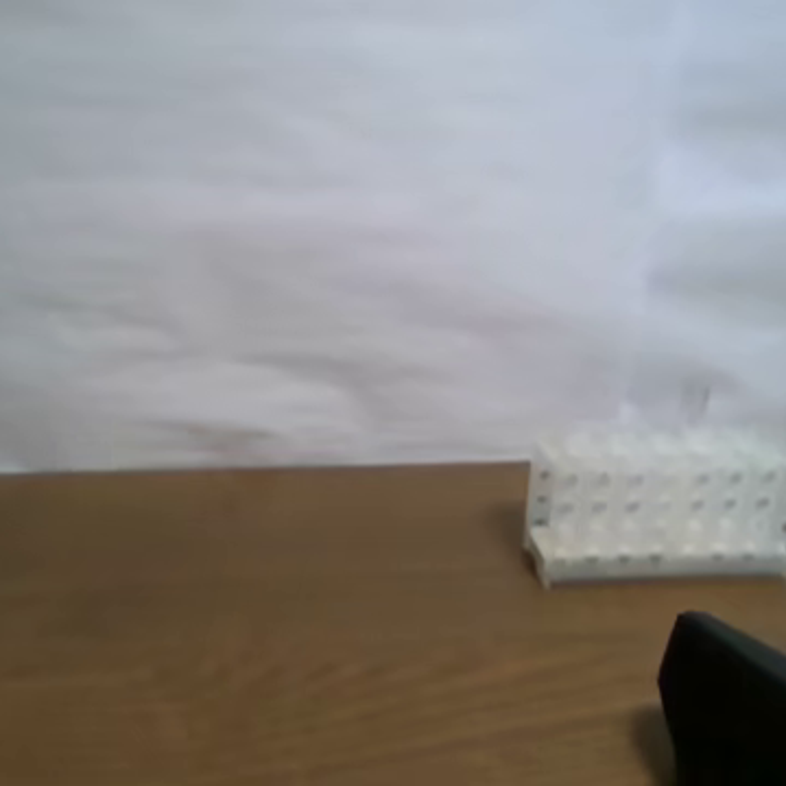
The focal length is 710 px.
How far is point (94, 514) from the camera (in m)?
0.585
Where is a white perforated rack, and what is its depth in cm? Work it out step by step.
Location: (684, 501)
Endpoints: (674, 431), (679, 573)
Size in pixels = √((679 - 674)² + (573 - 431)²) = 142 px
Real size ≈ 9.9 cm
Depth = focal length · real size / size in pixels = 710 · 9.9 / 142 = 49.5 cm
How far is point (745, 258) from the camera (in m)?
0.600
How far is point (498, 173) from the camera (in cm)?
57.1
